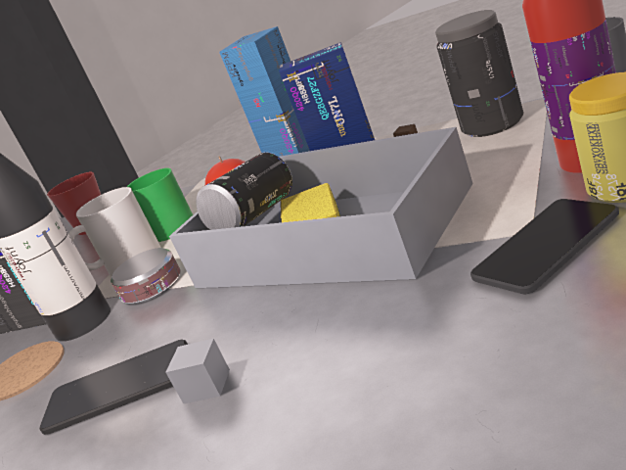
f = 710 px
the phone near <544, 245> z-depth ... 67 cm
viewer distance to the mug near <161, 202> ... 104 cm
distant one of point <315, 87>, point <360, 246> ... point <315, 87>
